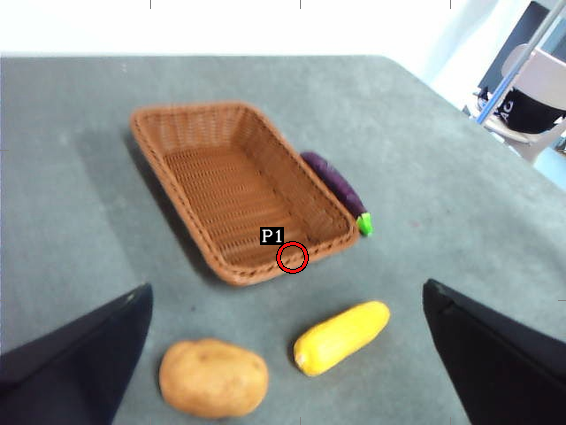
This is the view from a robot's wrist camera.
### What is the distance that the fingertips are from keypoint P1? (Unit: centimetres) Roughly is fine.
30

